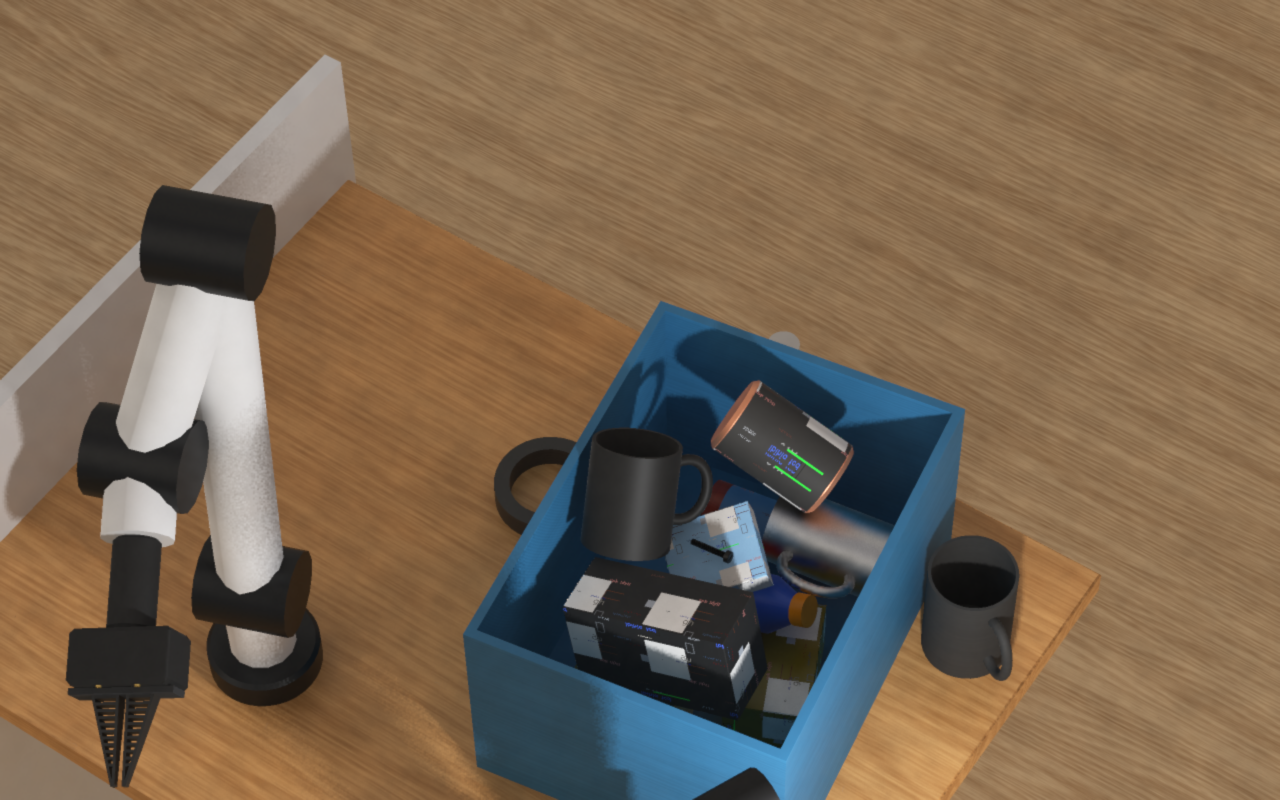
the bolt at x=724, y=555 to the box at x=667, y=636 dist: 0.4 ft
the mug at x=970, y=608 depth (from camera): 9.6 ft
viewer distance to the bolt at x=724, y=555: 9.5 ft
3D dist the point at x=320, y=789 to the point at x=943, y=590: 2.0 ft
the box at x=667, y=636 depth (from camera): 9.2 ft
depth of the point at x=840, y=701: 9.3 ft
